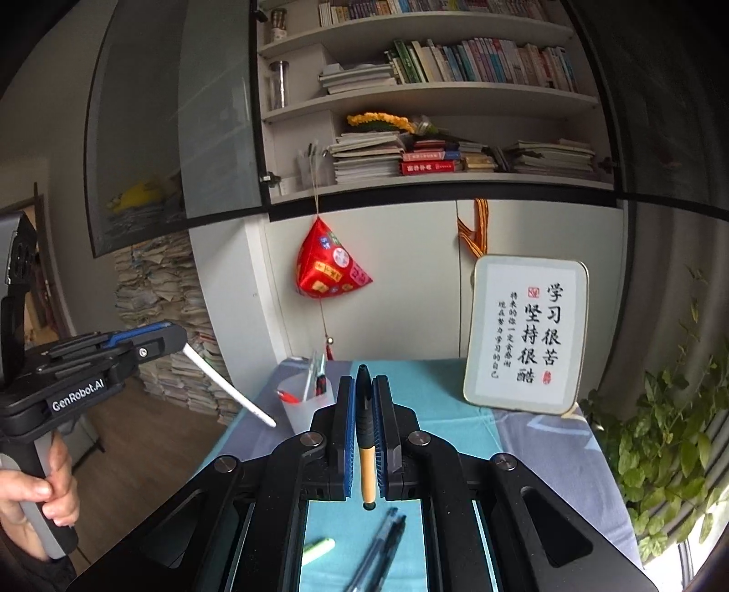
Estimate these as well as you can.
1. How far does the spot at pixel 408,220 lie from the point of view of this shot?
I'd estimate 0.650m.
2. From where this photo was taken, how far away is the spot at pixel 480,340?
About 0.408m.
3. Depth comparison between the spot at pixel 270,201 and the spot at pixel 174,416: which is farther?
The spot at pixel 174,416 is the more distant one.
4. How far away from the viewer does the spot at pixel 242,428 sit?
It's roughly 0.411m from the lens.
5. i need the depth for the spot at pixel 567,379
0.333m or so.
6. How far is the spot at pixel 567,379 to the spot at pixel 408,220?
roughly 0.495m
